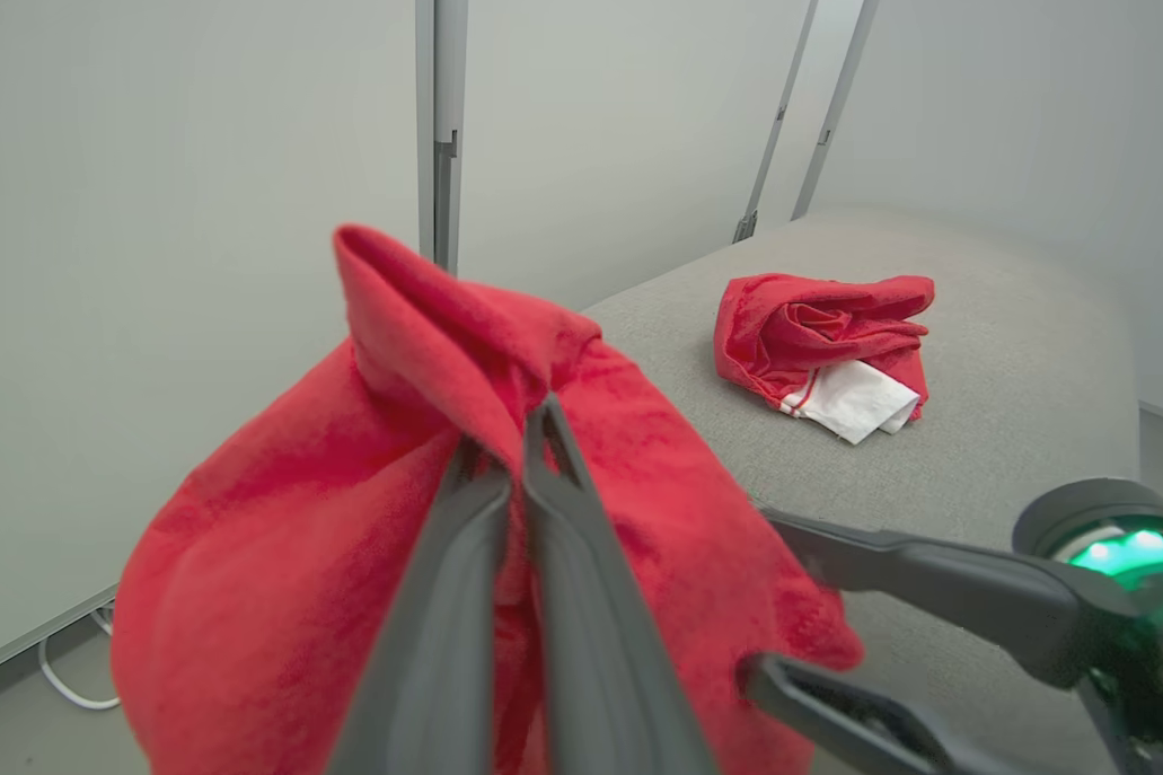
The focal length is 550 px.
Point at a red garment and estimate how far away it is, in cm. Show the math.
Location: (798, 325)
Edges: (714, 336), (919, 348)
Size in the image = √((919 − 714)² + (348 − 336)²) = 205 px
Actual size ≈ 17.4 cm
Depth = focal length × actual size / size in the image = 550 × 17.4 / 205 = 46.7 cm
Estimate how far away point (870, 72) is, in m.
1.211
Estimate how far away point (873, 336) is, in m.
0.456
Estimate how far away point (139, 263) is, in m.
0.490
